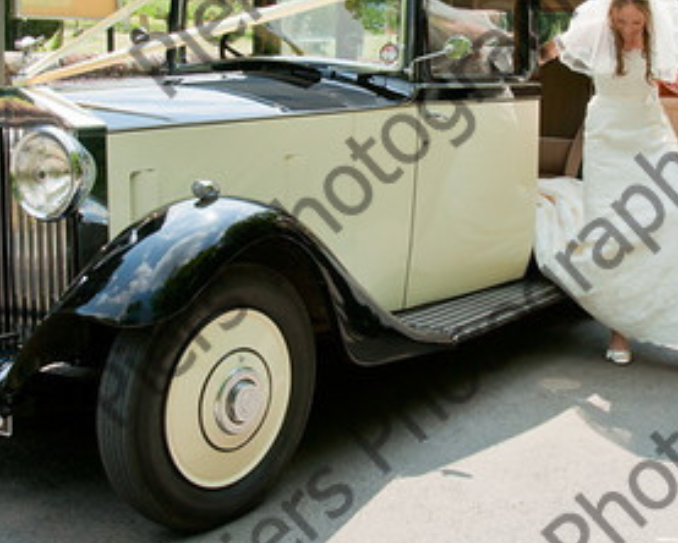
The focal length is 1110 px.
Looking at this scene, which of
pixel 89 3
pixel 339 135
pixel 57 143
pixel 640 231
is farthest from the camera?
pixel 89 3

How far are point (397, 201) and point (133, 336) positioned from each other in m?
1.77

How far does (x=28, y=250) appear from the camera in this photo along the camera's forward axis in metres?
3.86

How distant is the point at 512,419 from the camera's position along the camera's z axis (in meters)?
4.93

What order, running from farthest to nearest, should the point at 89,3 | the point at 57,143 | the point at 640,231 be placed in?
the point at 89,3
the point at 640,231
the point at 57,143

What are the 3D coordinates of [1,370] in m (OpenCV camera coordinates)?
(-1.07, 0.32, 3.48)

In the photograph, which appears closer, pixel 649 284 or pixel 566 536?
pixel 566 536

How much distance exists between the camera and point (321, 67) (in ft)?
16.3

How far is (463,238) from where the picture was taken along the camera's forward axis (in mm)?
5319

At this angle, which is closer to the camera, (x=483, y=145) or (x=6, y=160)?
(x=6, y=160)

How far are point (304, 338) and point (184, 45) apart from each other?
6.87 ft

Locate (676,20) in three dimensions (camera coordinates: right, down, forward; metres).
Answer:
(1.58, -1.19, 5.33)

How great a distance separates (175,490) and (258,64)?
7.52ft

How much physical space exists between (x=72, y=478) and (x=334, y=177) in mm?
1574

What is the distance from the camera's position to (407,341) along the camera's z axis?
439 centimetres

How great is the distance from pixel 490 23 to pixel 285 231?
6.93 ft

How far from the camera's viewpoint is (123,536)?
145 inches

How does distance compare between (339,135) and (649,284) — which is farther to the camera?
(649,284)

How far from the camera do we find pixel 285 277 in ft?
12.9

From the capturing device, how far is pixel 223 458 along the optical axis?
12.3ft

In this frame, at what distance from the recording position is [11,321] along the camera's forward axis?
13.0ft

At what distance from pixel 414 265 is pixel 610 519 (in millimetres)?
1495

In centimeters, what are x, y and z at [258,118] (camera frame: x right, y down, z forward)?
(-31, -58, 421)
